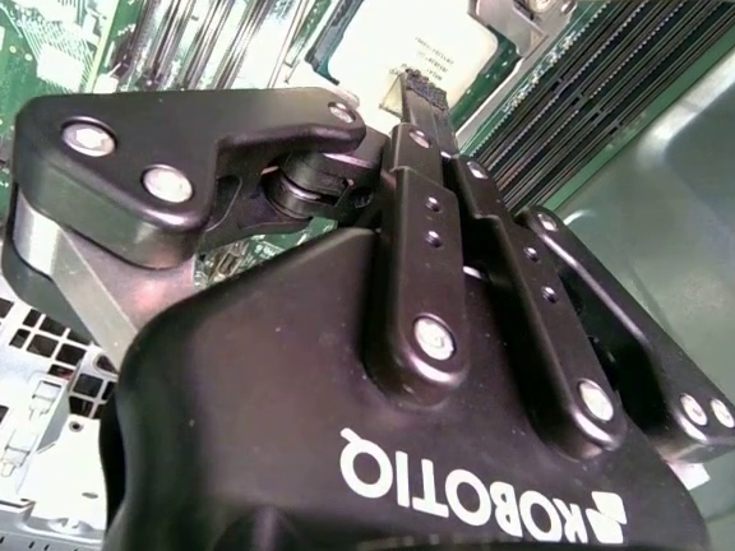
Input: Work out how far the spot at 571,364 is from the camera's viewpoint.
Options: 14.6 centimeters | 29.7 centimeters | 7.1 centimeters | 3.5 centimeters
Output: 7.1 centimeters
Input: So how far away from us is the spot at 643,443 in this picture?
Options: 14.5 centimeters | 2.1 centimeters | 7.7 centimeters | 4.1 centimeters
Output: 7.7 centimeters
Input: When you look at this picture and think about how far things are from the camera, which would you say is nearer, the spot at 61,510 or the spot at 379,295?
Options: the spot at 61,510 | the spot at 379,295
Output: the spot at 379,295
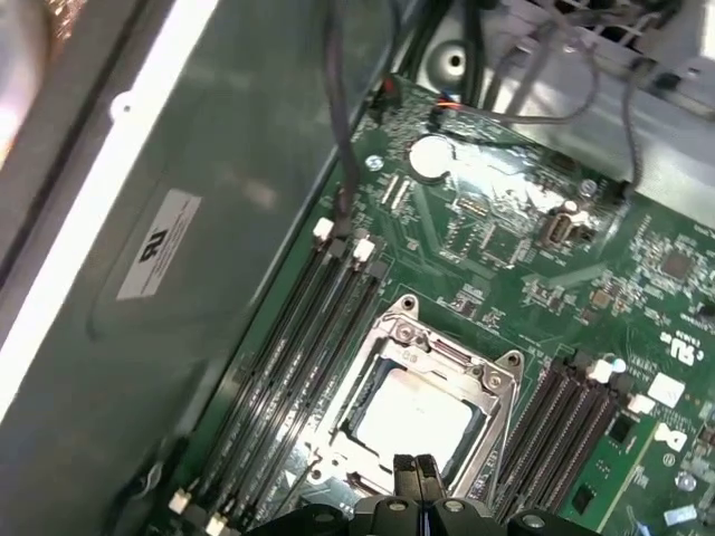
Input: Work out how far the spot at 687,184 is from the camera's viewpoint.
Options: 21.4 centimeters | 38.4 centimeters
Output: 21.4 centimeters
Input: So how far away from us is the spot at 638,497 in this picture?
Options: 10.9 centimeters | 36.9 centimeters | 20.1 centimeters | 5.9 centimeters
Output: 20.1 centimeters
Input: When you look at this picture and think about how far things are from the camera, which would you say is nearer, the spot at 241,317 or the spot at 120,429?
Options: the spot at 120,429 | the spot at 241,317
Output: the spot at 120,429
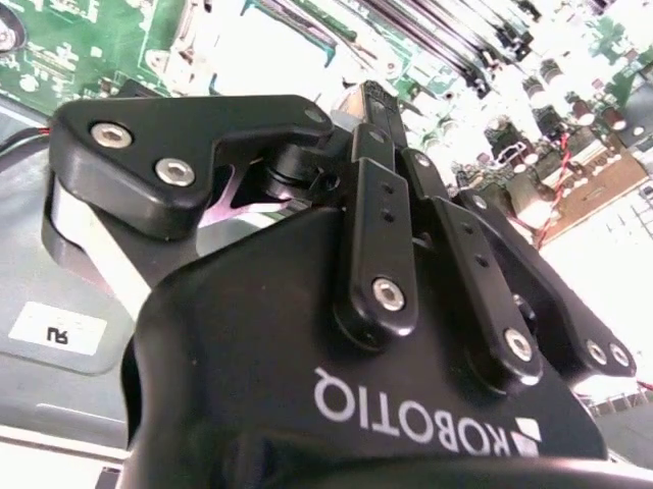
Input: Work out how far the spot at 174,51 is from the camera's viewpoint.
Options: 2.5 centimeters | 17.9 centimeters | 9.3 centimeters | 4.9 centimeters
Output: 17.9 centimeters
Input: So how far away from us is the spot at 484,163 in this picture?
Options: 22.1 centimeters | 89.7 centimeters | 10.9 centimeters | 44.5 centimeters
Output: 22.1 centimeters
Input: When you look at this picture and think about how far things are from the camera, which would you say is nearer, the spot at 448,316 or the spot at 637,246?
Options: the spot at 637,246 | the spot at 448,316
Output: the spot at 448,316
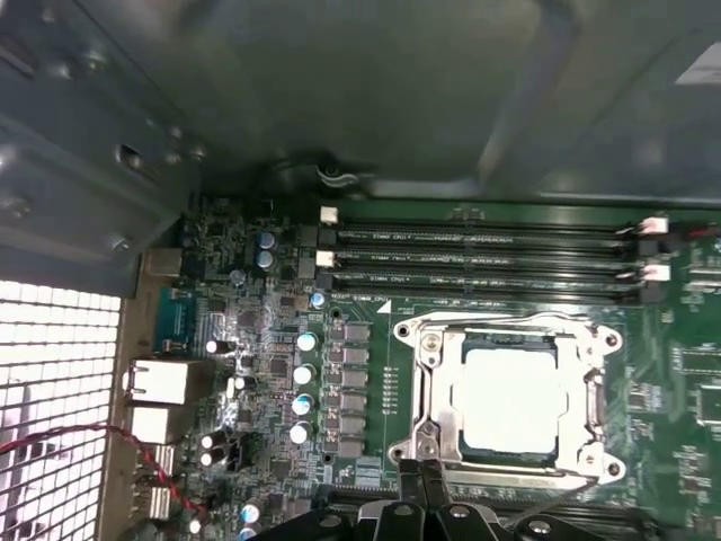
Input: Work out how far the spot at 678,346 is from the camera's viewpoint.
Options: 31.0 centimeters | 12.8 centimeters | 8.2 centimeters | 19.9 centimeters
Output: 19.9 centimeters
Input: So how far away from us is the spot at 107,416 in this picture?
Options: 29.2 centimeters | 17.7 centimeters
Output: 17.7 centimeters
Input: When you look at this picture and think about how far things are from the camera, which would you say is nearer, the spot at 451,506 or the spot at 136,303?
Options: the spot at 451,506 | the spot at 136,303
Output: the spot at 451,506
